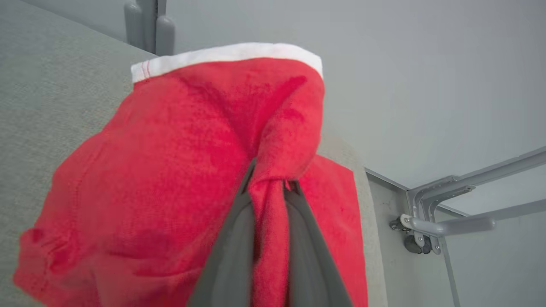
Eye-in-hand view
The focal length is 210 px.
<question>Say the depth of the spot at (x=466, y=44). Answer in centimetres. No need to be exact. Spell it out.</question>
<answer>forty-two centimetres</answer>
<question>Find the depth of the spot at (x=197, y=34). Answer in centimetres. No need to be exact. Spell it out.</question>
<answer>forty-seven centimetres</answer>
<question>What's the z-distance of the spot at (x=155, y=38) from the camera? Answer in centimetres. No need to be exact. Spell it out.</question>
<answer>forty-eight centimetres</answer>
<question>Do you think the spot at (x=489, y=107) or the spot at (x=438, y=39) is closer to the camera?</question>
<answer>the spot at (x=438, y=39)</answer>
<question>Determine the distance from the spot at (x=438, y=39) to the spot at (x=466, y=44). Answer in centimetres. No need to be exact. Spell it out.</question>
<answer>six centimetres</answer>
